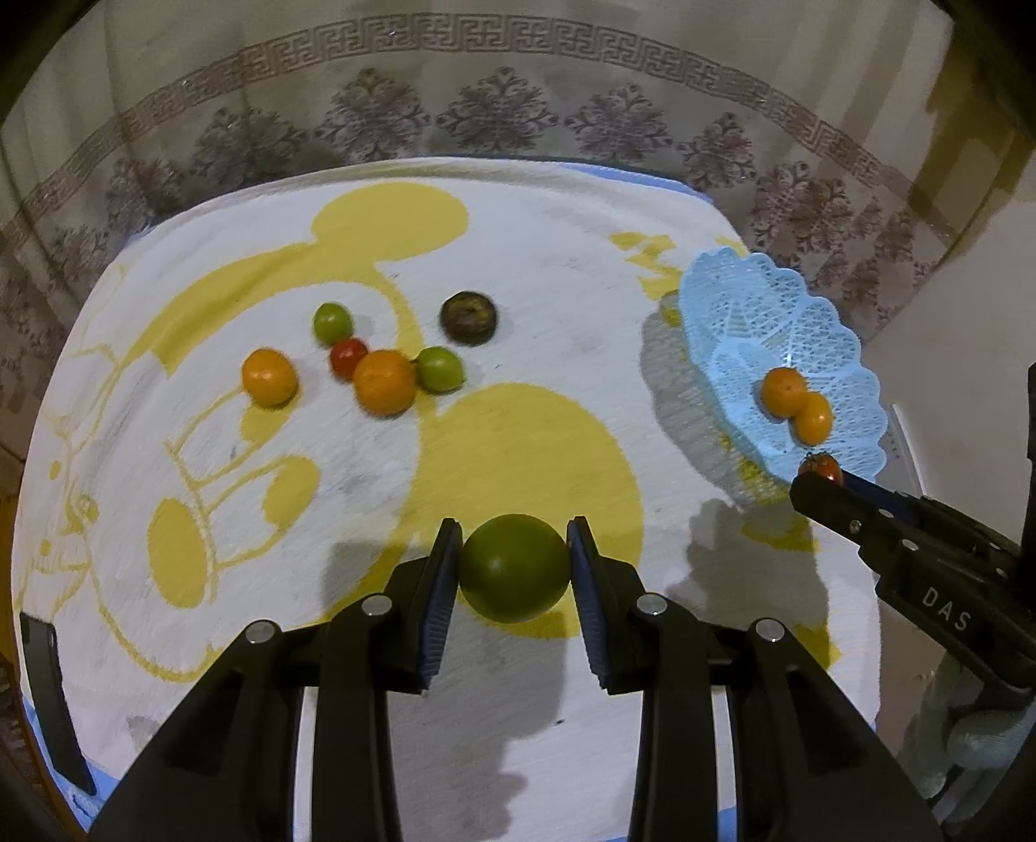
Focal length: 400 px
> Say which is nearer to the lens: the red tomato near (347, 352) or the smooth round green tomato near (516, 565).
Closer: the smooth round green tomato
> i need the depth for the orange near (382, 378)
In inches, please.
I'd estimate 8.7 inches.
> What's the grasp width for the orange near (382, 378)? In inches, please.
I'd say 1.5 inches.
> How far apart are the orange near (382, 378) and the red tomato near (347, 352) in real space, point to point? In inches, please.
Looks like 1.5 inches.
